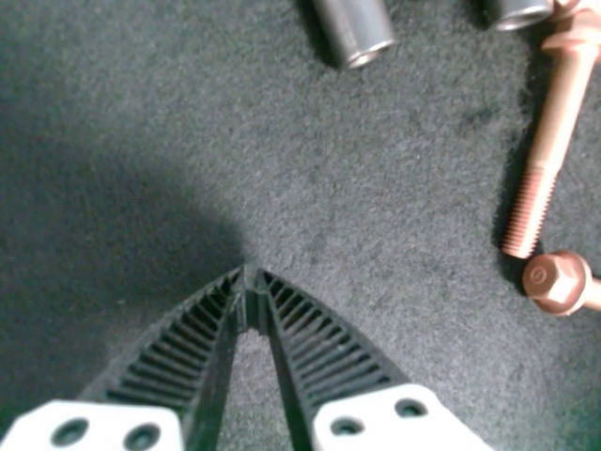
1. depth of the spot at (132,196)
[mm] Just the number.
134
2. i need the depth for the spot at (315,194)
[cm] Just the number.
13.9
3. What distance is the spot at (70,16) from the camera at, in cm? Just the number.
13.0
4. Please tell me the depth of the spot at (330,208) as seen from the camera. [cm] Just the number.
14.0
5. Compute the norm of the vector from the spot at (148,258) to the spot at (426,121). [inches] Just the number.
4.0
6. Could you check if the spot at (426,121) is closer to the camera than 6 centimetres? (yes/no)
no
